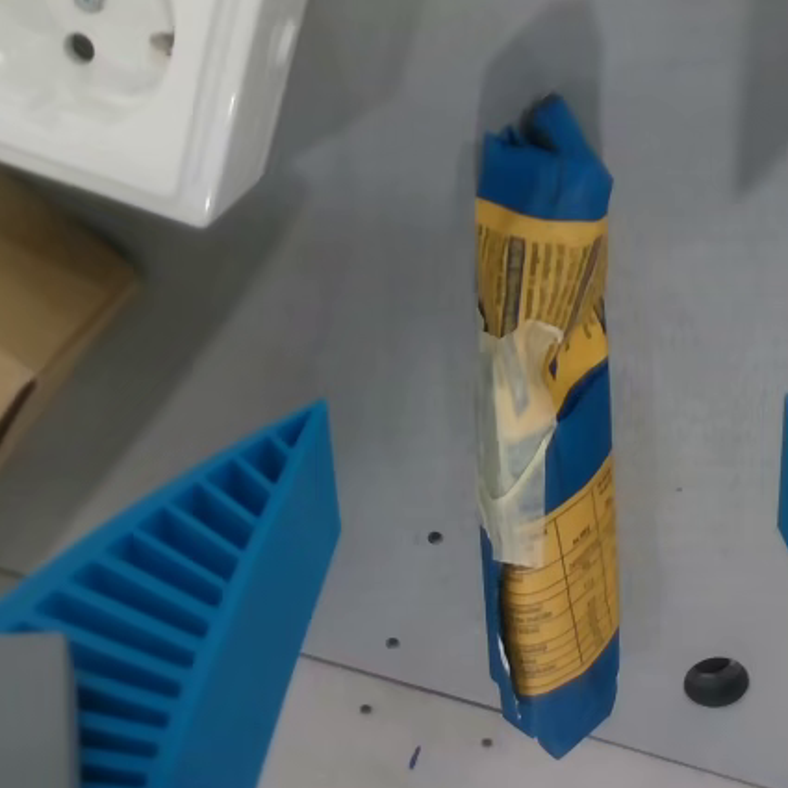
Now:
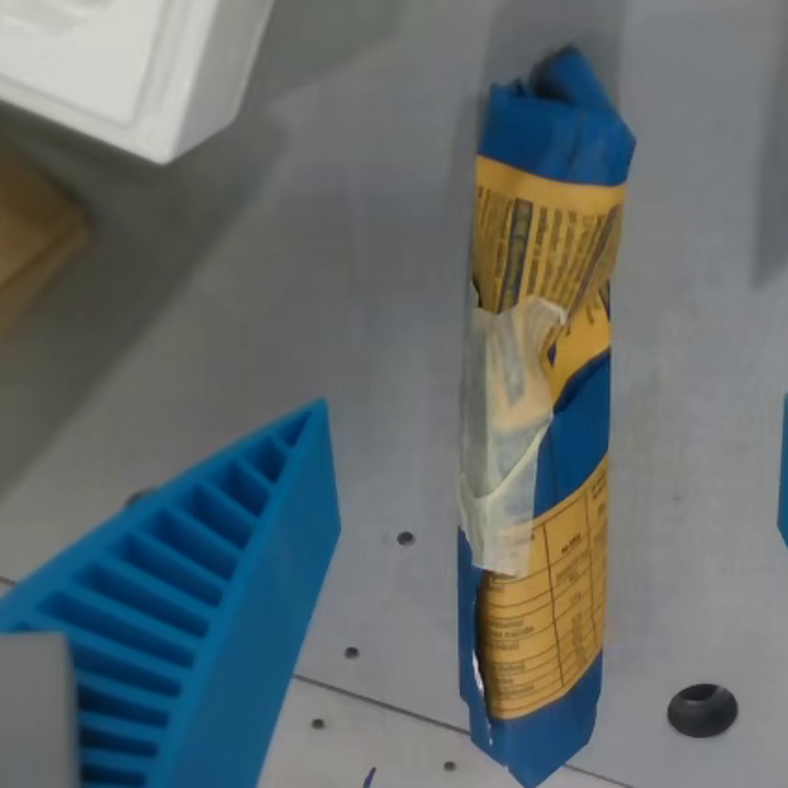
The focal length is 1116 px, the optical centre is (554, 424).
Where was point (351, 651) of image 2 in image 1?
[392, 642]
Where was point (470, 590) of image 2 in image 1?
[492, 581]
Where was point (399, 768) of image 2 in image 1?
[441, 747]
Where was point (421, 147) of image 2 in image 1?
[427, 189]
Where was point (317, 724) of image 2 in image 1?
[365, 709]
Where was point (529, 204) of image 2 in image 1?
[522, 241]
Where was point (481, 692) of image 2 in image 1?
[507, 672]
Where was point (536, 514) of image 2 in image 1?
[547, 511]
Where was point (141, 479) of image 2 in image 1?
hidden
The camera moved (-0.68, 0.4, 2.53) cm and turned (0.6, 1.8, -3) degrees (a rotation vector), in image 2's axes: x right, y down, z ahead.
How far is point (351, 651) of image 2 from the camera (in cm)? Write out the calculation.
Same point in image 1: (392, 642)
Lens distortion: small
Corrected for the turn = (392, 642) rotated by (-0.6, -1.8, 3) degrees = (344, 646)
Shift in x = 344 - 351 = -7 px, too small to triangulate
Estimated depth ≈ 27.5 cm
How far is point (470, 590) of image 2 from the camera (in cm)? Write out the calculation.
Same point in image 1: (492, 581)
Lens distortion: small
Corrected for the turn = (492, 581) rotated by (-0.6, -1.8, 3) degrees = (448, 589)
Shift in x = 448 - 470 = -22 px
Pixels from centre = 448 - 554 = -106 px
Depth = (focal length * move right - pixels from centre * move ahead) / shift = (1116 * (-0.68) - (-106) * 2.53) / (-22) = (-758.88 - (-268.18)) / (-22) = -490.7 / (-22) = 22.3 cm
